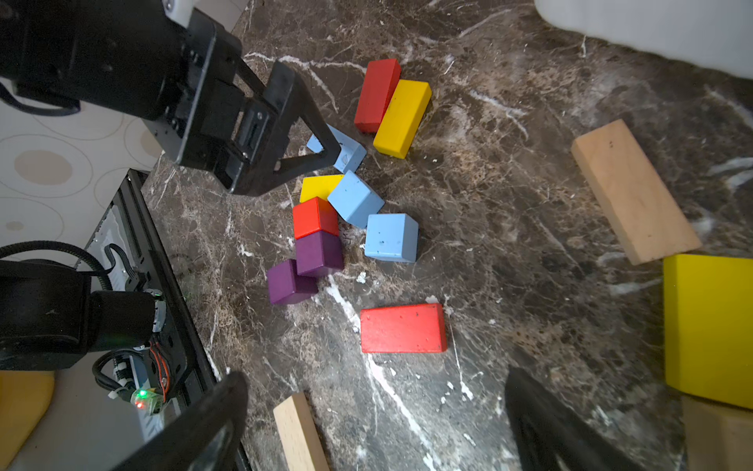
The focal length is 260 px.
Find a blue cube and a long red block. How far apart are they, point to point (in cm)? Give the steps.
Blue cube: at (393, 229), depth ≈ 18.7 cm
Long red block: at (406, 329), depth ≈ 18.4 cm
Offset across the image ≈ 6.5 cm
Depth offset = 18.7 - 18.4 = 0.3 cm
Total distance = √(offset across the image² + depth offset²) = √(6.5² + 0.3²) = 6.5 cm
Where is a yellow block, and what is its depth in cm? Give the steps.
Pixel: (411, 95)
Opposite edges: (387, 154), (417, 81)
Size in pixels = √((417 - 387)² + (154 - 81)²) = 79 px
Real size ≈ 6.3 cm
Distance from the camera = focal length × real size / size in pixels = 260 × 6.3 / 79 = 20.7 cm
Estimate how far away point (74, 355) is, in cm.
25.8
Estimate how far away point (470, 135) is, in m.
0.207
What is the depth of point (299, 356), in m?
0.238
